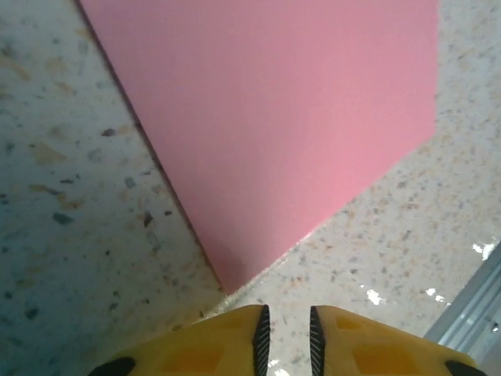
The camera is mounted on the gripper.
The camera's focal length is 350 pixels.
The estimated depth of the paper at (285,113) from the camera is 0.086 meters.
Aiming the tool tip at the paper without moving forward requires 0.001 meters to the left and 0.051 meters up.
